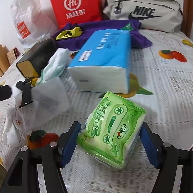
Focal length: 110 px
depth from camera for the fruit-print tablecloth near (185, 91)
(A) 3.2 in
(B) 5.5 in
B
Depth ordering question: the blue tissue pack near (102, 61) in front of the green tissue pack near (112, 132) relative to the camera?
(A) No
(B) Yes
A
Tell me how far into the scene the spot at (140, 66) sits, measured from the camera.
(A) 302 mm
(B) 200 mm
B
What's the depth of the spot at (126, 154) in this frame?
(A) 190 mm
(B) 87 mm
B
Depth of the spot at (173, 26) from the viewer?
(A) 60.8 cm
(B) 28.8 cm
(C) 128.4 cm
B
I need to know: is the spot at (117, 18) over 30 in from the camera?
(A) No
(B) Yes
A
